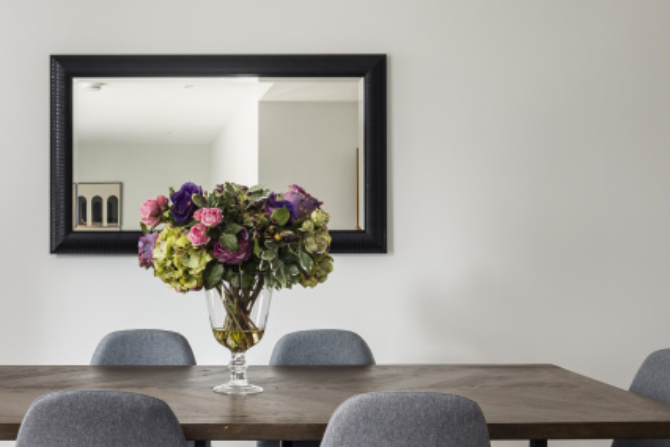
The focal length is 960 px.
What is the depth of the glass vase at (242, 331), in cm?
262.3
